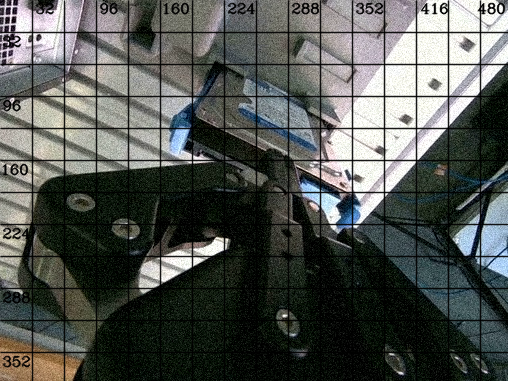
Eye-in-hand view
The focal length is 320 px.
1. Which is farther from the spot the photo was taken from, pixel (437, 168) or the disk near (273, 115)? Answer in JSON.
{"estimate": "pixel (437, 168)"}
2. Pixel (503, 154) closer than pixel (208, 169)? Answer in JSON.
{"estimate": false}
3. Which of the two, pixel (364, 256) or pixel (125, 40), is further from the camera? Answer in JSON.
{"estimate": "pixel (125, 40)"}
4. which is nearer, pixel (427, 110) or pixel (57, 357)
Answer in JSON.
{"estimate": "pixel (427, 110)"}
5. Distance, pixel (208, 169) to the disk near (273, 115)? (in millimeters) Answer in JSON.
{"estimate_mm": 123}
